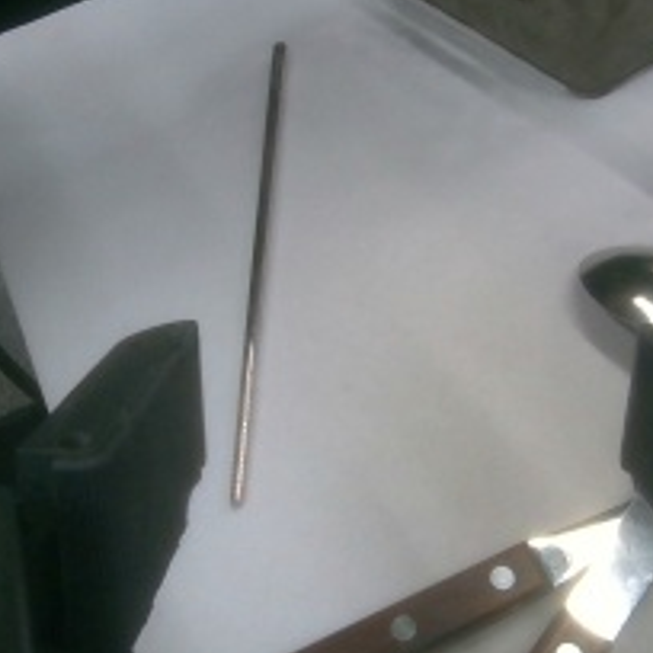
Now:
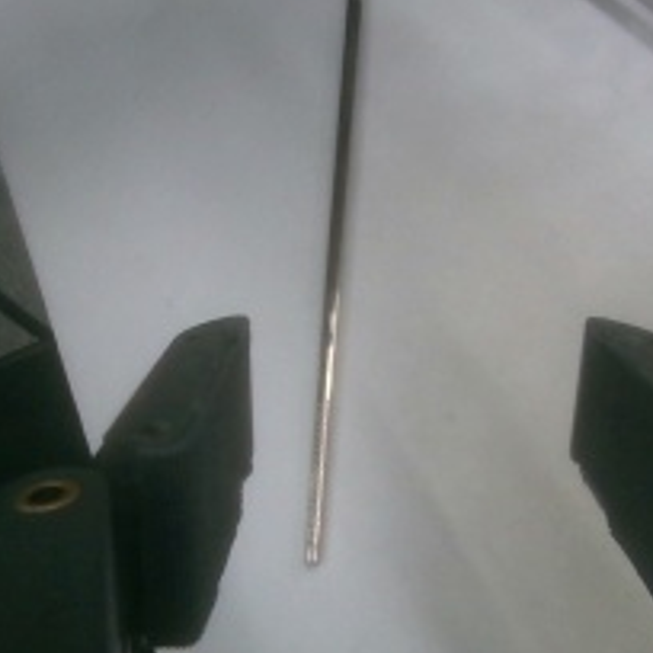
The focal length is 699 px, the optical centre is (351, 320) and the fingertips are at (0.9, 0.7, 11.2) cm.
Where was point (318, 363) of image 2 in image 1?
[243, 357]
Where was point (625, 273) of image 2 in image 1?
[485, 270]
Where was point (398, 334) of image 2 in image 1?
[307, 331]
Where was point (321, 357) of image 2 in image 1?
[245, 353]
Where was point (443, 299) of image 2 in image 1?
[343, 302]
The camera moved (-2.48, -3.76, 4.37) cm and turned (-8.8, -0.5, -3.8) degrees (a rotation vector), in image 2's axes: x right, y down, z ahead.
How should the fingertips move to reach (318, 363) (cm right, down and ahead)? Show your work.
In image 1: (243, 357)
Lens distortion: small
Corrected for the turn = (243, 357) rotated by (8.8, 0.5, 3.8) degrees = (250, 242)
Disparity in y = 242 - 363 = -121 px
Pixels from centre = 242 - 320 = -78 px
Depth = (focal length * move down - pixels from centre * move ahead) / disparity = (699 * (-3.76) - (-78) * 4.37) / (-121) = (-2628.24 - (-340.86)) / (-121) = -2287.38 / (-121) = 18.9 cm
Right of the camera = (x - centre x) * depth / focal length = (318 - 351) * 18.9 / 699 = -0.9 cm
Down from the camera = (y - centre y) * depth / focal length = (363 - 320) * 18.9 / 699 = 1.2 cm
From the fingertips = (right, down, depth) - fingertips = (-0.9, 1.2, 18.9) - (0.9, 0.7, 11.2) = (-1.8, 0.5, 7.7) cm
Would closing now pinch that exact spot? no
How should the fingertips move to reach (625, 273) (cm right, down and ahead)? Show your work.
In image 1: (485, 270)
Lens distortion: small
Corrected for the turn = (485, 270) rotated by (8.8, 0.5, 3.8) degrees = (501, 169)
Disparity in x = 501 - 625 = -124 px
Pixels from centre = 501 - 351 = 150 px
Depth = (focal length * move right - pixels from centre * move ahead) / disparity = (699 * (-2.48) - 150 * 4.37) / (-124) = (-1733.52 - 655.5) / (-124) = -2389.02 / (-124) = 19.3 cm
Right of the camera = (x - centre x) * depth / focal length = (625 - 351) * 19.3 / 699 = 7.6 cm
Down from the camera = (y - centre y) * depth / focal length = (273 - 320) * 19.3 / 699 = -1.3 cm
From the fingertips = (right, down, depth) - fingertips = (7.6, -1.3, 19.3) - (0.9, 0.7, 11.2) = (6.7, -2.0, 8.1) cm
Would closing now pinch that exact spot? no
